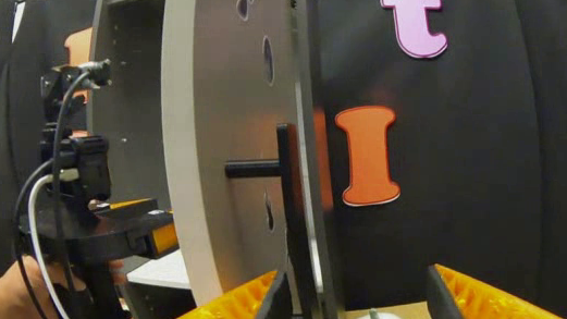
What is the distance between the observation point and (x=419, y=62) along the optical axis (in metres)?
0.95

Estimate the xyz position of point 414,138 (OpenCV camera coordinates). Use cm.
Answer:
(38.6, -6.4, 97.4)

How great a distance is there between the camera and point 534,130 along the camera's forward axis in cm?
88.6

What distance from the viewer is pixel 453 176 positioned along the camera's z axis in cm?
95.7

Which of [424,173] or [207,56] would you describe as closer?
[207,56]

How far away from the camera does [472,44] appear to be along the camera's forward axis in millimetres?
916

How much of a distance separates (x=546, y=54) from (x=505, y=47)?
0.15m

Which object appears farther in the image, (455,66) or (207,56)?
(455,66)

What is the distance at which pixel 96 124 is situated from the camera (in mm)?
575

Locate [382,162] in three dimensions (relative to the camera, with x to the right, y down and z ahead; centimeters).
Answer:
(29.0, 1.5, 99.2)

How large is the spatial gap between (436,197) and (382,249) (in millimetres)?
249

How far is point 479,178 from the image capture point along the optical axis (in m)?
0.94

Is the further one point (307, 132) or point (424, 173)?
point (424, 173)

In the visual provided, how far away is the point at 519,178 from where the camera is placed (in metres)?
0.91

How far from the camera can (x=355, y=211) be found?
101.8 cm

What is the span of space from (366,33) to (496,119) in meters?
0.52

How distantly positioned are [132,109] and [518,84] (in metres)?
1.09
